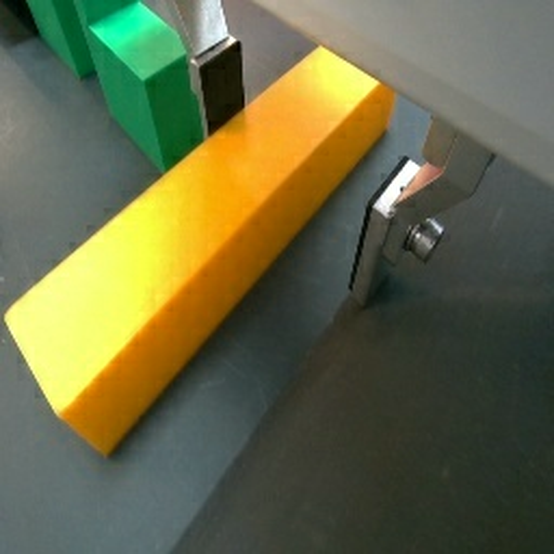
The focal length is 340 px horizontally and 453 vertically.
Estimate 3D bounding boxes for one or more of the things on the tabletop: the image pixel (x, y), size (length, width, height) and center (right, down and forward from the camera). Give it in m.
1. yellow rectangular block: [102, 334]; [0.183, 0.039, 0.037]; [-0.014, -0.024, 0.155] m

